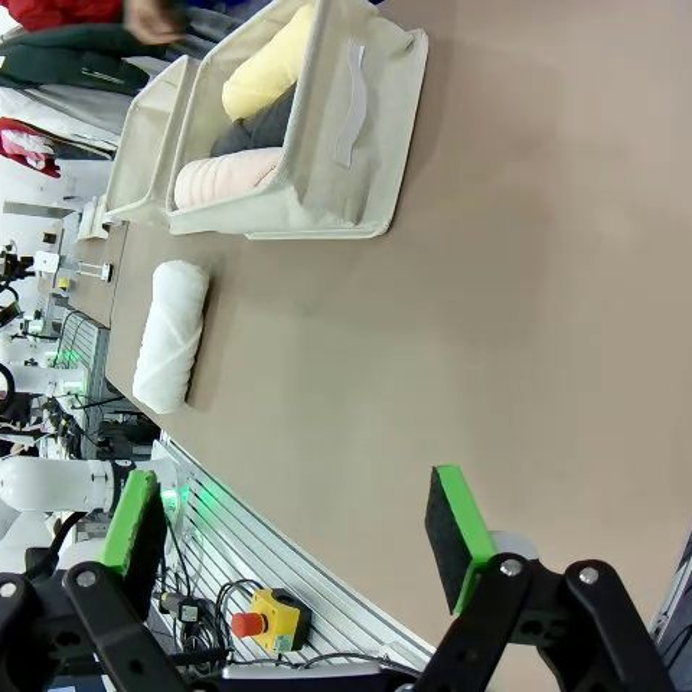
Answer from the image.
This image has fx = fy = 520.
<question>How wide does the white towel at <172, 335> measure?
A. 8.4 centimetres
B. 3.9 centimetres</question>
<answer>A</answer>
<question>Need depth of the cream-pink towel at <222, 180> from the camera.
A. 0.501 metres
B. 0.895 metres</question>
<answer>A</answer>
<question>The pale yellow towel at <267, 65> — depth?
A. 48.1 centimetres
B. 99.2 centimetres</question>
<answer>A</answer>
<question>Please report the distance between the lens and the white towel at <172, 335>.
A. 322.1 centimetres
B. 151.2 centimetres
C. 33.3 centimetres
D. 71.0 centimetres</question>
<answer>D</answer>
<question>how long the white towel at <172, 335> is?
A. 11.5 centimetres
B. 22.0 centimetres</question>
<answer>B</answer>
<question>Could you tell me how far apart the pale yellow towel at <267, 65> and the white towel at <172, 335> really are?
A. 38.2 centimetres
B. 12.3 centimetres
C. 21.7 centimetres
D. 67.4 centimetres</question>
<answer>A</answer>
